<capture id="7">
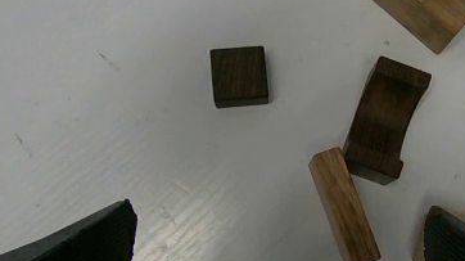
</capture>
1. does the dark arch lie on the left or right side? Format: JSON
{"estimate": "right"}
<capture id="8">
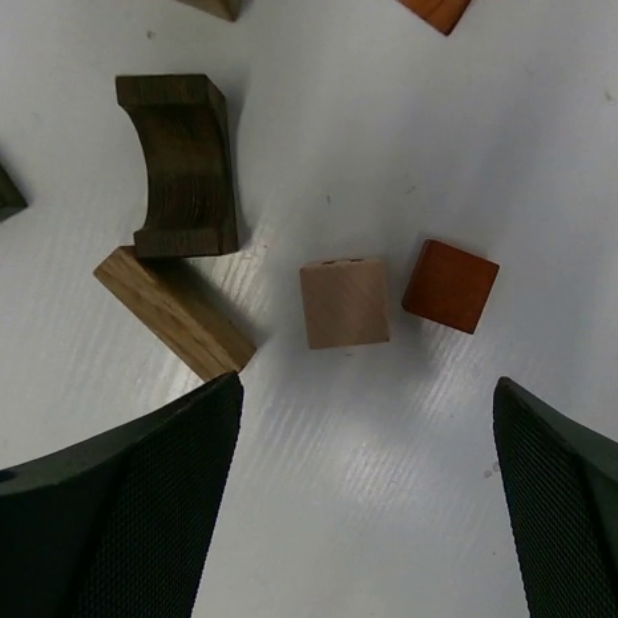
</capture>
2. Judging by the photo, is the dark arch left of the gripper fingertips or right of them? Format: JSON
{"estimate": "left"}
